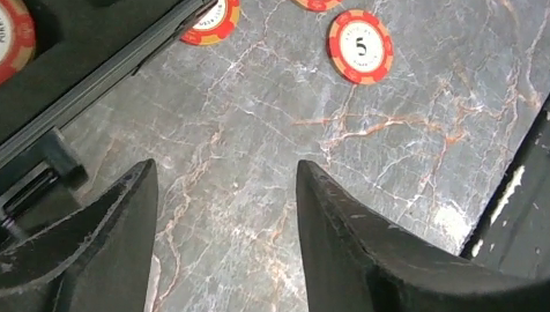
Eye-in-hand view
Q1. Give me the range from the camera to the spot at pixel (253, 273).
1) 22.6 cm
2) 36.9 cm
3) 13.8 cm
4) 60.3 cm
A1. 1)

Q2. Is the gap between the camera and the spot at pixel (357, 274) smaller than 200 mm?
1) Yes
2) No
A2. 1)

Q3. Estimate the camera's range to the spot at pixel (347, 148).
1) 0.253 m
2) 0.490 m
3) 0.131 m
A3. 1)

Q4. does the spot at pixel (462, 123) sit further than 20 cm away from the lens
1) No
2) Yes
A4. 2)

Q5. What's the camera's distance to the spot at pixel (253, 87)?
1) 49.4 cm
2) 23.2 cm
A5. 2)

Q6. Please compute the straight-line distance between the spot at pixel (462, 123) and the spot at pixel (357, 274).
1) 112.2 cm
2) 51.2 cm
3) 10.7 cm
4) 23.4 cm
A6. 4)

